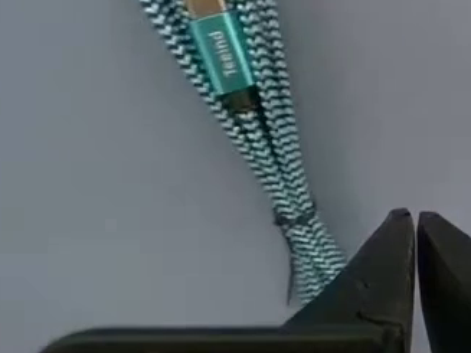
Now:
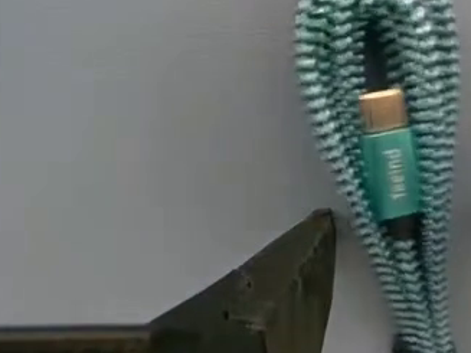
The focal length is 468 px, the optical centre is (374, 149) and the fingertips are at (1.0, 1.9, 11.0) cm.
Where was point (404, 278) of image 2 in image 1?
[252, 147]
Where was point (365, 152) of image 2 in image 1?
[194, 35]
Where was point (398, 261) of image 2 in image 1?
[244, 132]
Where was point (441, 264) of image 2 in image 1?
[286, 131]
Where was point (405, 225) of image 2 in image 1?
[241, 99]
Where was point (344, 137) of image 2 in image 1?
[175, 21]
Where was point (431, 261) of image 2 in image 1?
[272, 129]
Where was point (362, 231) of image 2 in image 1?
[211, 108]
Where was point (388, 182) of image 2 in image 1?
[218, 61]
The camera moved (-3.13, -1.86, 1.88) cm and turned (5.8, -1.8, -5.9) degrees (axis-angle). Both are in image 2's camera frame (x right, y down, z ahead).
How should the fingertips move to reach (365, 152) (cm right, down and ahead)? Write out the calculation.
Match in image 1: (194, 35)
Lens distortion: small
Corrected for the turn = (194, 35) rotated by (-5.8, 1.8, 5.9) degrees = (224, 69)
Parallax in x = 224 − 365 = -141 px
Pixels from centre = 224 − 374 = -150 px
Depth = (focal length × move right − pixels from centre × move ahead) ÷ parallax = (468 × (-3.13) − (-150) × 1.88) ÷ (-141) = (-1464.84 − (-282)) ÷ (-141) = -1182.84 ÷ (-141) = 8.4 cm
Right of the camera = (x − centre x) × depth ÷ focal length = (365 − 374) × 8.4 ÷ 468 = -0.2 cm
Down from the camera = (y − centre y) × depth ÷ focal length = (152 − 149) × 8.4 ÷ 468 = 0.1 cm
From the fingertips = (right, down, depth) − fingertips = (-0.2, 0.1, 8.4) − (1.0, 1.9, 11.0) = (-1.2, -1.8, -2.6) cm
Between the fingers? no
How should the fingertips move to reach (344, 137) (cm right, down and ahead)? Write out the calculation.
Match in image 1: (175, 21)
Lens distortion: small
Corrected for the turn = (175, 21) rotated by (-5.8, 1.8, 5.9) degrees = (208, 54)
Parallax in x = 208 − 344 = -136 px
Pixels from centre = 208 − 374 = -166 px
Depth = (focal length × move right − pixels from centre × move ahead) ÷ parallax = (468 × (-3.13) − (-166) × 1.88) ÷ (-136) = (-1464.84 − (-312.08)) ÷ (-136) = -1152.76 ÷ (-136) = 8.5 cm
Right of the camera = (x − centre x) × depth ÷ focal length = (344 − 374) × 8.5 ÷ 468 = -0.5 cm
Down from the camera = (y − centre y) × depth ÷ focal length = (137 − 149) × 8.5 ÷ 468 = -0.2 cm
From the fingertips = (right, down, depth) − fingertips = (-0.5, -0.2, 8.5) − (1.0, 1.9, 11.0) = (-1.5, -2.1, -2.5) cm
Between the fingers? no
